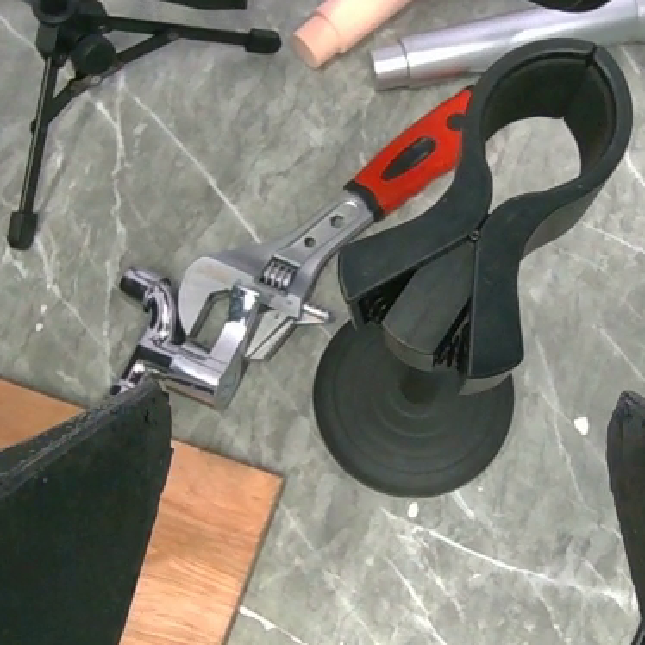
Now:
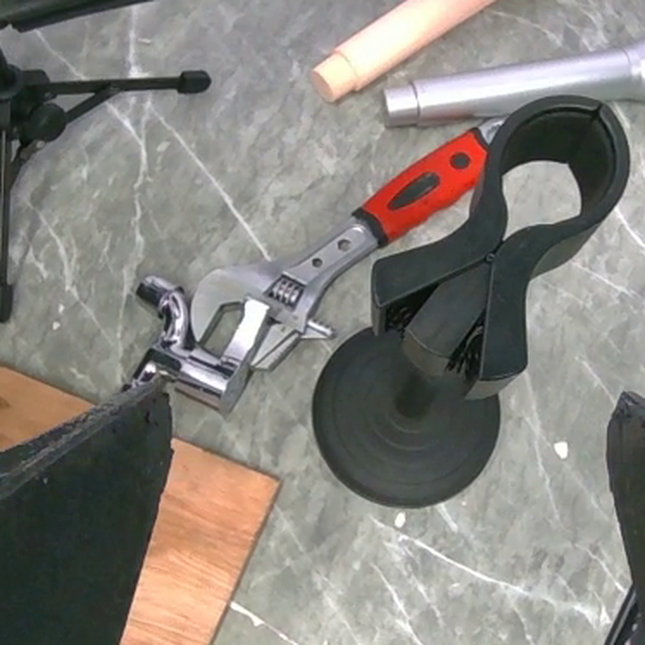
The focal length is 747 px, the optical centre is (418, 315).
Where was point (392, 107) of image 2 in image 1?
[380, 69]
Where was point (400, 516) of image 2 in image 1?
[413, 506]
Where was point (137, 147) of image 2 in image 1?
[112, 131]
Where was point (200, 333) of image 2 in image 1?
[190, 326]
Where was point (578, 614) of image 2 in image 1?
[608, 599]
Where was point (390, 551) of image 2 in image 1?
[404, 543]
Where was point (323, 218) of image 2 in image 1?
[314, 193]
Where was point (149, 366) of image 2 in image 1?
[137, 365]
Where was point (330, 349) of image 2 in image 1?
[329, 333]
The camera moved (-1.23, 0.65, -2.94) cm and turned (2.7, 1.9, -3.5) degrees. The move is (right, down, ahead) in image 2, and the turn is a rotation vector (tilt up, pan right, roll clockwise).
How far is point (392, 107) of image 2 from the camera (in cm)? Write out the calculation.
In image 1: (380, 69)
Lens distortion: small
Corrected for the turn = (380, 69) rotated by (-2.7, -1.9, 3.5) degrees = (370, 104)
Disparity in x = 370 - 392 = -22 px
Pixels from centre = 370 - 418 = -48 px
Depth = (focal length * move right - pixels from centre * move ahead) / disparity = (747 * (-1.23) - (-48) * (-2.94)) / (-22) = (-918.81 - 141.12) / (-22) = -1059.93 / (-22) = 48.2 cm
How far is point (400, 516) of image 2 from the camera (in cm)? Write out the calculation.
In image 1: (413, 506)
Lens distortion: small
Corrected for the turn = (413, 506) rotated by (-2.7, -1.9, 3.5) degrees = (375, 543)
Disparity in y = 543 - 516 = 27 px
Pixels from centre = 543 - 315 = 228 px
Depth = (focal length * move down - pixels from centre * move ahead) / disparity = (747 * 0.65 - 228 * (-2.94)) / 27 = (485.55 - (-670.32)) / 27 = 1155.87 / 27 = 42.8 cm
